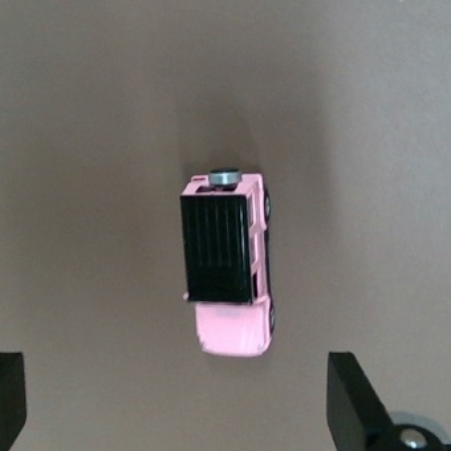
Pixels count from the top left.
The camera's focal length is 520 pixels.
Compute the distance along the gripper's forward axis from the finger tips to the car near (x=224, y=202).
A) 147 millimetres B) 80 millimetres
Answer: A
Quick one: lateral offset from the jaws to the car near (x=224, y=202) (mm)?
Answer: 19 millimetres to the right.
